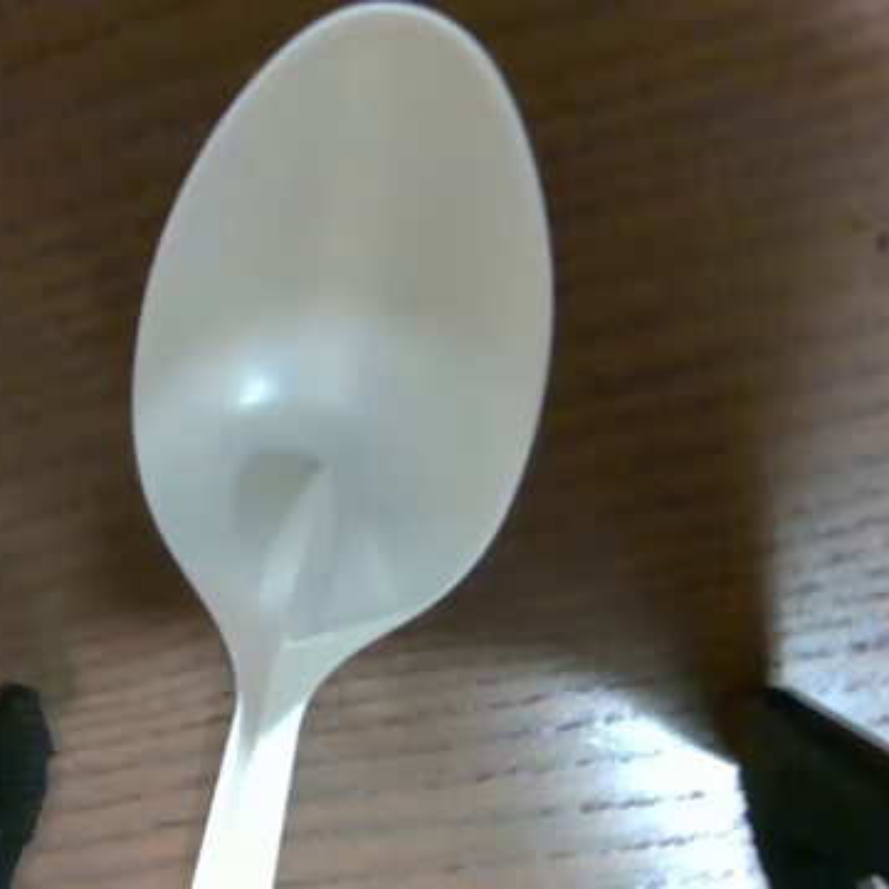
Prompt: Shift needed to aim at the white spoon at pixel (x=346, y=332), excluding any forward motion?
Response: left: 0.3 centimeters and up: 4.7 centimeters

Prompt: The white spoon at pixel (x=346, y=332): how far in front of the fingers, along the direction the hand points?
Response: 0.7 centimeters

